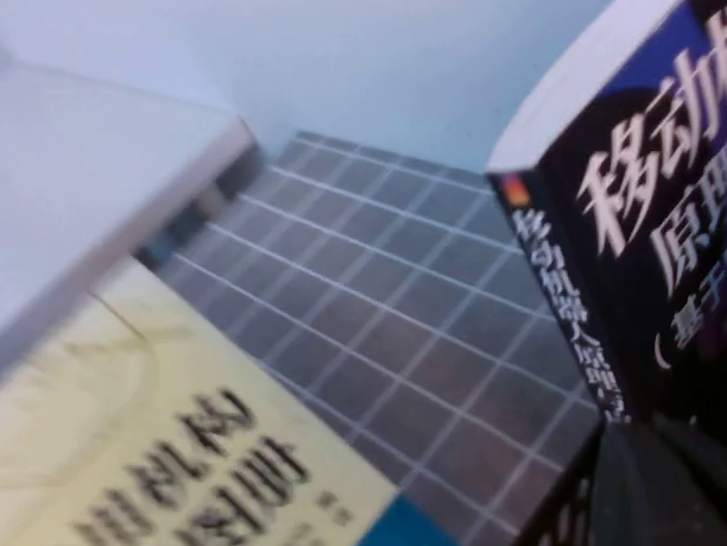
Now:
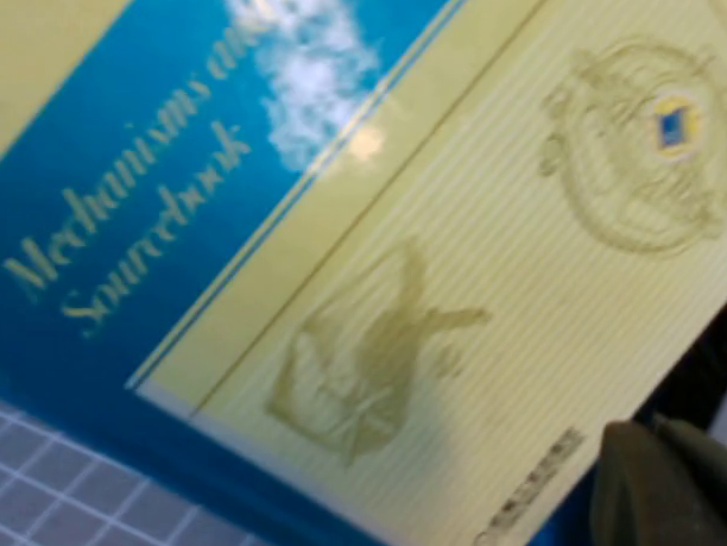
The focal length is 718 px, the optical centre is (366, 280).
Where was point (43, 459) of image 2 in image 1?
[312, 297]
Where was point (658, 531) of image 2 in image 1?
on the gripper
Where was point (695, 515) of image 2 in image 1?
on the gripper
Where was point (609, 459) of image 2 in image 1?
on the gripper
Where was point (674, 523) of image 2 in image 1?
on the gripper
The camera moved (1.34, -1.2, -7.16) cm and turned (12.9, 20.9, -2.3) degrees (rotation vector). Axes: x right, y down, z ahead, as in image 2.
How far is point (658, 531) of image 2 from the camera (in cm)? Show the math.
Match in image 1: it moves with the camera, so can't triangulate
Depth by eye: about 8.2 cm
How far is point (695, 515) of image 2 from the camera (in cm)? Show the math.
Match in image 1: it moves with the camera, so can't triangulate
Depth by eye: about 8.5 cm
